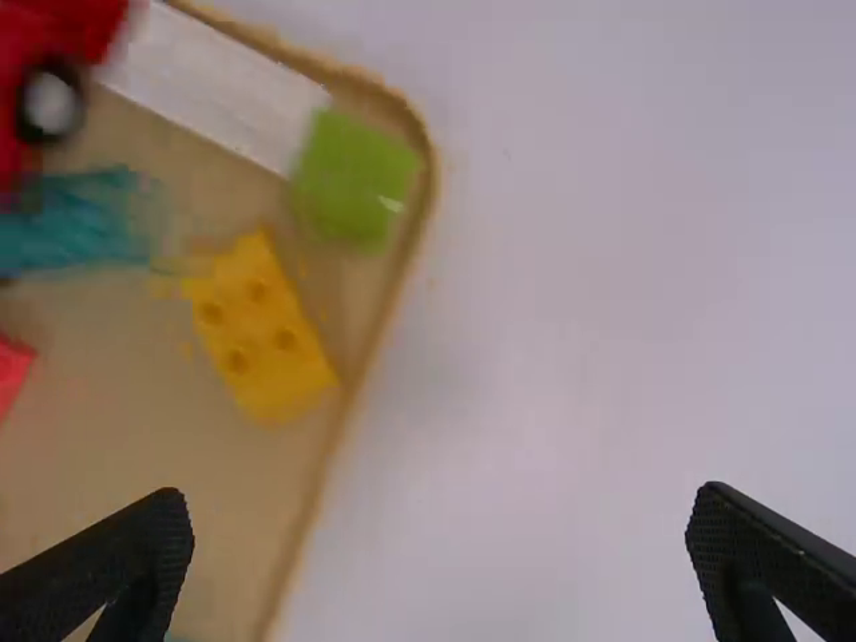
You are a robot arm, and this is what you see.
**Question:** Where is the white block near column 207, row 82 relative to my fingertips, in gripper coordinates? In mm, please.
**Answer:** 75 mm left; 70 mm up; 113 mm forward

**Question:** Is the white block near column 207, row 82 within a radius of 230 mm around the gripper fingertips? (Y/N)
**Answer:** Y

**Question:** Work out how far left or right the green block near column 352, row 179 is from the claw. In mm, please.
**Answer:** 27 mm left

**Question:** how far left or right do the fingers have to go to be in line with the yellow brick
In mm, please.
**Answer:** 55 mm left

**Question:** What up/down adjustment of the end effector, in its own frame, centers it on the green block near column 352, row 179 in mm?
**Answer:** 43 mm up

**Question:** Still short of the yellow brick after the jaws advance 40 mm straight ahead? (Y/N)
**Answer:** Y

